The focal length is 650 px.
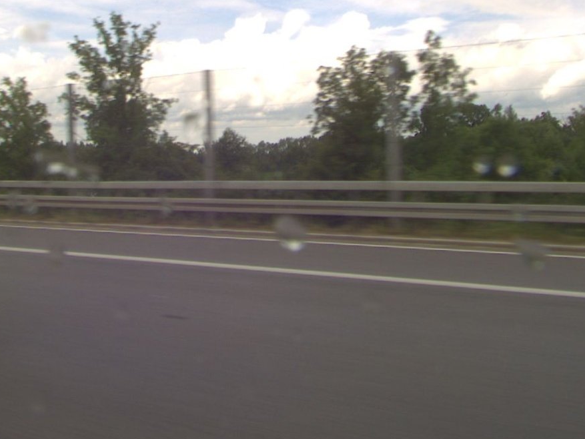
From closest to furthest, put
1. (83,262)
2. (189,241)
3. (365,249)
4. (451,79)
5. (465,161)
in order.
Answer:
(83,262) → (365,249) → (189,241) → (451,79) → (465,161)

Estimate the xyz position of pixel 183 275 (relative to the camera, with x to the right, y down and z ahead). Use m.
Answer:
(-1.56, 0.77, 9.23)

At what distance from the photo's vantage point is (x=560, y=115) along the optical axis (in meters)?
14.2

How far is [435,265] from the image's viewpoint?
10591 mm

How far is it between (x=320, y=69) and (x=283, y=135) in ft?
113

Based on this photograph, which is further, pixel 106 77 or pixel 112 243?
pixel 106 77

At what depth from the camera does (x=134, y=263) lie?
1045 cm

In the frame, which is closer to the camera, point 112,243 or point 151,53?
point 112,243

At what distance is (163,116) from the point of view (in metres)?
38.1

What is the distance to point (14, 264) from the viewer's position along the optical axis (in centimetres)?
412

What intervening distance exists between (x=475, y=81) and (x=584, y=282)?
3973 cm

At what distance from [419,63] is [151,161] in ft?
63.4

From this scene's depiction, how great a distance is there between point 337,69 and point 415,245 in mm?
36969

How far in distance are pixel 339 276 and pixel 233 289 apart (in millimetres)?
1757

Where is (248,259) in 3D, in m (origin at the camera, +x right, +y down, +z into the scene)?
(-0.76, 0.64, 10.92)

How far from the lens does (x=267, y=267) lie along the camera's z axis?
10122mm

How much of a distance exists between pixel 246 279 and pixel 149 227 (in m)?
7.82

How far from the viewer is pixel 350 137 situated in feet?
100.0

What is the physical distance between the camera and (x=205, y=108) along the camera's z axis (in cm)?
1741

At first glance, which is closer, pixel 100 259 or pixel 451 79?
pixel 100 259

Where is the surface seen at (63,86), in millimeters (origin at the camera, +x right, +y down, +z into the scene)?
(-7169, -3977, 19464)

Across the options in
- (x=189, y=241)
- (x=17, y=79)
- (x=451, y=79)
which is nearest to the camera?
(x=189, y=241)

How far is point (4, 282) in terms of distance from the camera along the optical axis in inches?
161
